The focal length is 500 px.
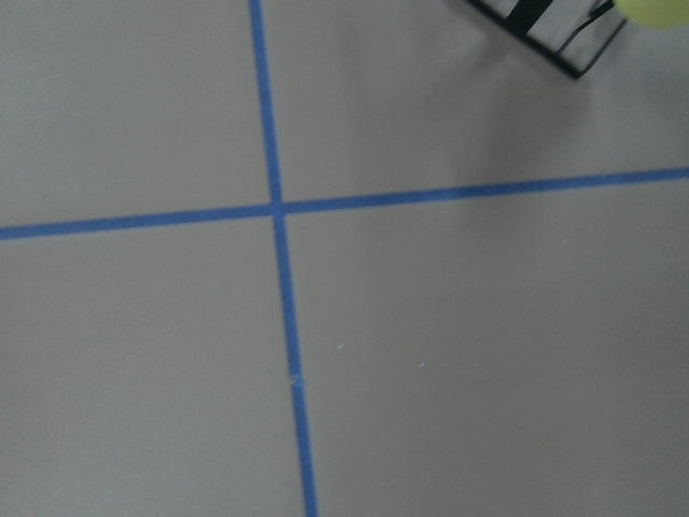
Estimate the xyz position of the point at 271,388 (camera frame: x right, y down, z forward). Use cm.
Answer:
(-5.7, 9.8, 38.7)

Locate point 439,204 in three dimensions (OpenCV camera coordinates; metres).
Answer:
(0.076, -0.046, 0.400)

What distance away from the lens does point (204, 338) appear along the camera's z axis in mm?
386

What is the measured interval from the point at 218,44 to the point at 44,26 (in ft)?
0.44

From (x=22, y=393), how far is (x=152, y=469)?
113 millimetres

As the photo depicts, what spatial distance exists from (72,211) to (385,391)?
27.9 cm

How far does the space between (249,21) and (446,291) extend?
26.5cm

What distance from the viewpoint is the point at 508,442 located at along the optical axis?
15.60 inches

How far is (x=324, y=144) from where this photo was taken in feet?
1.30

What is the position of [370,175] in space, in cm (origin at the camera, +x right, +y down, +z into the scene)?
(2.1, -6.9, 39.8)

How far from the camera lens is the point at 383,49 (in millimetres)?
402

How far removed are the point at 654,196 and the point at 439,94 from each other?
195 mm

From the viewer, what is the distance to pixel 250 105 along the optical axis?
394 millimetres

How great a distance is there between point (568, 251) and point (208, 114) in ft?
1.01

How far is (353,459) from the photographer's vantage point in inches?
15.31

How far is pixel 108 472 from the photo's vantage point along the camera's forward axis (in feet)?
1.24

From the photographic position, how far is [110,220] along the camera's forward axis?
0.39 meters

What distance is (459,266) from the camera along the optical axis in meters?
0.40
